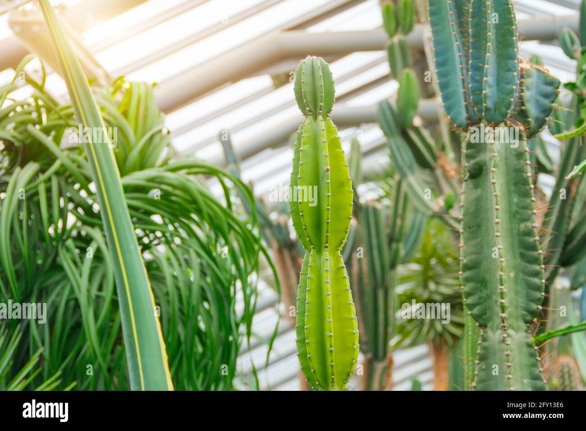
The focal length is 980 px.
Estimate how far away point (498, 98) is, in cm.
188.8
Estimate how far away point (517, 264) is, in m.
1.806
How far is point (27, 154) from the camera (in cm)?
186.6
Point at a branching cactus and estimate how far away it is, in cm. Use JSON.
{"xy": [322, 237], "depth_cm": 153.0}
